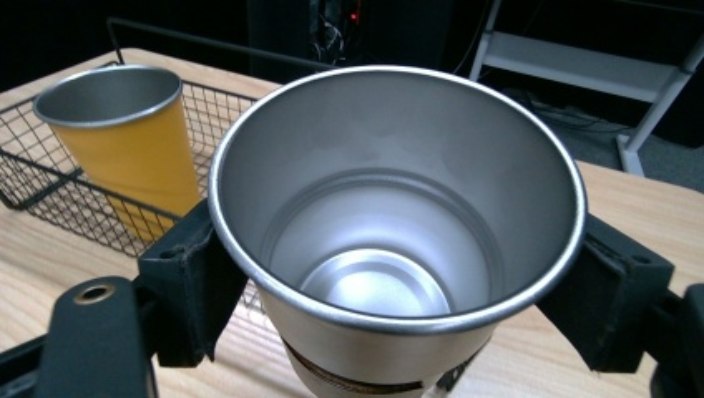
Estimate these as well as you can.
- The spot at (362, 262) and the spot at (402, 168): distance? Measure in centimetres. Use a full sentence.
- The real-world distance between the spot at (362, 262) and the spot at (402, 168) is approximately 3.8 cm.
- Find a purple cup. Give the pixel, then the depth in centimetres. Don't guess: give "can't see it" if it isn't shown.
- can't see it
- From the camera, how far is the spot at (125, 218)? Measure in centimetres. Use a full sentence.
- The z-distance from the camera to the spot at (125, 218) is 26.6 cm.
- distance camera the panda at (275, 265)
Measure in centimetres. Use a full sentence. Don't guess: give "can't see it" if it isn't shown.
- can't see it
